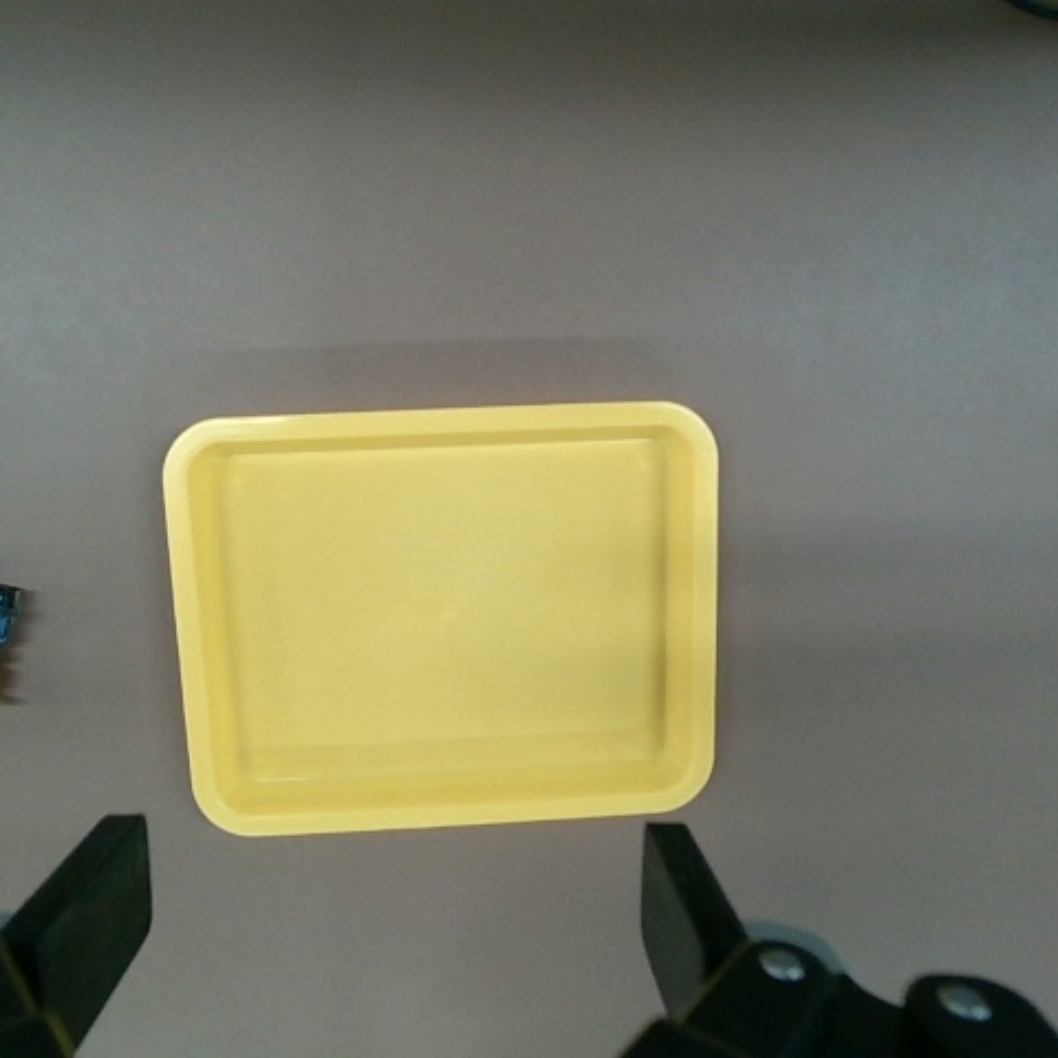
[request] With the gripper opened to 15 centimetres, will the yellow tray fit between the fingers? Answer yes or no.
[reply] no
